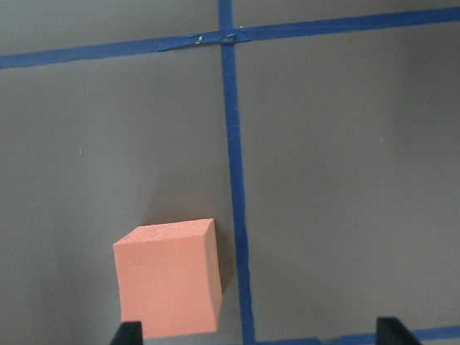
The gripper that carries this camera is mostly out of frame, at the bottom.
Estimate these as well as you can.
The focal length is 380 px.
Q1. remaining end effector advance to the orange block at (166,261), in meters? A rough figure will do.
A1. 0.07 m

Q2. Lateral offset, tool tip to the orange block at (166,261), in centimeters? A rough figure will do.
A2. left 5 cm

